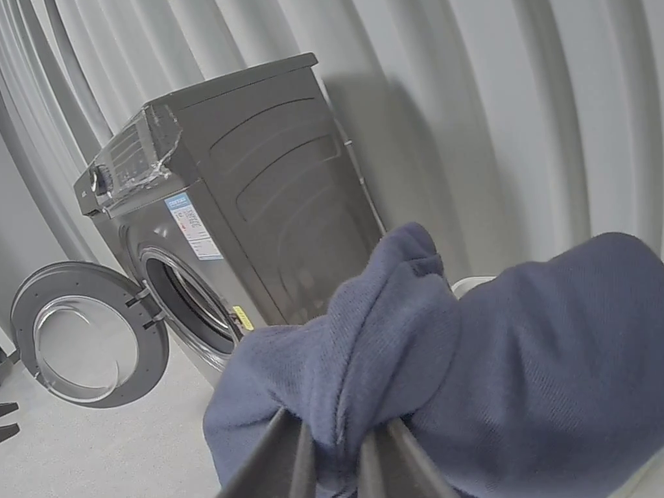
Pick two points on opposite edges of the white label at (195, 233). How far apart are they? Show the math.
Physical span ~ 10.9 cm
Edges: (174, 196), (211, 259)
Apparent span = sqrt((211 - 174)**2 + (259 - 196)**2) = 73 px
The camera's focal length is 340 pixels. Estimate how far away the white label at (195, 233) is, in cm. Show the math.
Depth = focal length * physical span / apparent span = 340 * 10.9 / 73 = 50.8 cm
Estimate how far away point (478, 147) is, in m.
0.733
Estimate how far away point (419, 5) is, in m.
0.623
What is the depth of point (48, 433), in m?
1.151
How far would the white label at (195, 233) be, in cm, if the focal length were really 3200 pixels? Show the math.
Depth = focal length * physical span / apparent span = 3200 * 10.9 / 73 = 477.8 cm
